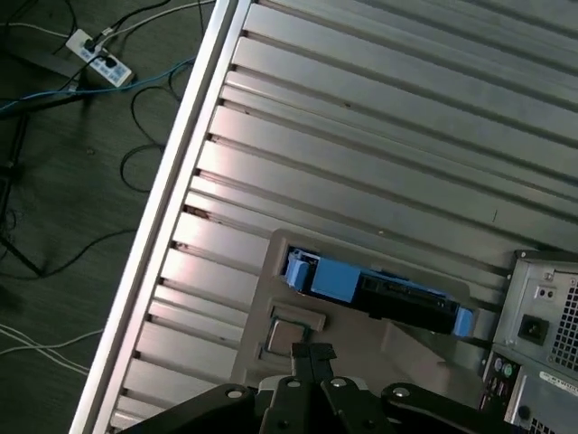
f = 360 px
Which one is more in the foreground, the disk at pixel x=402, y=297 or the grey holder at pixel x=398, y=349?
disk
how far away is the spot at x=397, y=57 from the grey holder at pixel x=398, y=349
(Unit: cm) Leave out the unit.
30.7
Can you tell how far the spot at x=59, y=82 is from the camera in cm? Leave out the unit.
116.9
Give me the depth of the spot at x=311, y=22. (Unit: cm) Leave out the unit.
39.2
Compute the norm of the vector from the spot at x=59, y=82 to the disk at pixel x=402, y=297. (Unit: cm) Leave out the unit.
135.1
